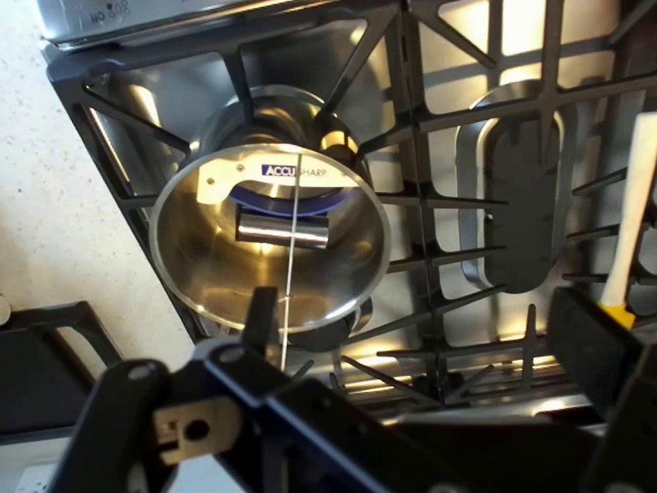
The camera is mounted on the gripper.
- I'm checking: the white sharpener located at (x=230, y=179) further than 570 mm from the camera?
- no
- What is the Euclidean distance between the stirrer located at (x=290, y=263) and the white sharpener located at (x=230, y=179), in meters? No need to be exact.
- approx. 0.09 m
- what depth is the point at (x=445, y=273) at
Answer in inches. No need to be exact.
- approx. 23 in
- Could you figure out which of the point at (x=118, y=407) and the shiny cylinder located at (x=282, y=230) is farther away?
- the shiny cylinder located at (x=282, y=230)
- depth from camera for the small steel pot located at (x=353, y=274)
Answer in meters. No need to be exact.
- approx. 0.42 m
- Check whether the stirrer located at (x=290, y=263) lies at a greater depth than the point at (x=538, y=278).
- no
